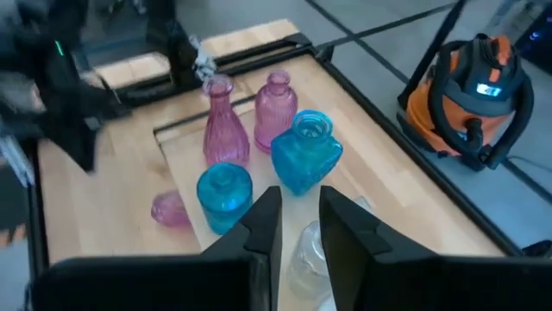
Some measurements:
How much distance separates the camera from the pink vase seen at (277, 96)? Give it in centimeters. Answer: 36.9
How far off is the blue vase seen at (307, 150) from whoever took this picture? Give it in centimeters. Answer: 32.2
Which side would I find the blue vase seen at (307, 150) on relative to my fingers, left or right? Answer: right
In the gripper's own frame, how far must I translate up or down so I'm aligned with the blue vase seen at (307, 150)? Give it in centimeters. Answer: down by 5.4
